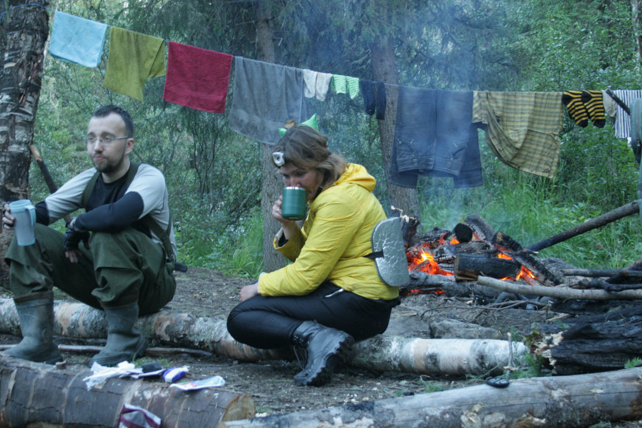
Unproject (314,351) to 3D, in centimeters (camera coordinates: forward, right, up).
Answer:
(300, -4, -72)

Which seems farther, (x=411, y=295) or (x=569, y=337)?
(x=411, y=295)

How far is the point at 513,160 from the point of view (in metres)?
7.11

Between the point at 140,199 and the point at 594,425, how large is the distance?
8.20ft

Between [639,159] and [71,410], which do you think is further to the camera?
[639,159]

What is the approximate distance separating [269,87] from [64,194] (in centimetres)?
356

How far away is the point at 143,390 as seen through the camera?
7.50ft

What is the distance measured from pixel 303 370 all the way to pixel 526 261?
3576 mm

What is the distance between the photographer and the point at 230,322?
3.20 meters

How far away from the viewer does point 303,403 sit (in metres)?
2.69

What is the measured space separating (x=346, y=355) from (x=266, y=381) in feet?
1.54

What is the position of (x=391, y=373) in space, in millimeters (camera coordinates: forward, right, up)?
(3377, 417, -941)

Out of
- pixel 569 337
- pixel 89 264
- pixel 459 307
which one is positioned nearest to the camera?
pixel 569 337

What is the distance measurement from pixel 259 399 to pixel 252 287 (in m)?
0.69

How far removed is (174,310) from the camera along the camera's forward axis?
391 centimetres

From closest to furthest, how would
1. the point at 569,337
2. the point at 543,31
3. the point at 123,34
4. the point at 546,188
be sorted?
the point at 569,337
the point at 123,34
the point at 546,188
the point at 543,31

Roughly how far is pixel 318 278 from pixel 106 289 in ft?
3.91

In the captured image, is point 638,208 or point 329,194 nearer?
point 329,194

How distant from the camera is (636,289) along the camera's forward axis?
4457 millimetres

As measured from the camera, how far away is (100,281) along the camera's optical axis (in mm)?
3118

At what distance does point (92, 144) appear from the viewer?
10.8 feet

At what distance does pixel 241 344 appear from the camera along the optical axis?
3.49 meters

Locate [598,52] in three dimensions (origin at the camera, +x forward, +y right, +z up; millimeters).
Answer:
(10529, 5078, 2960)
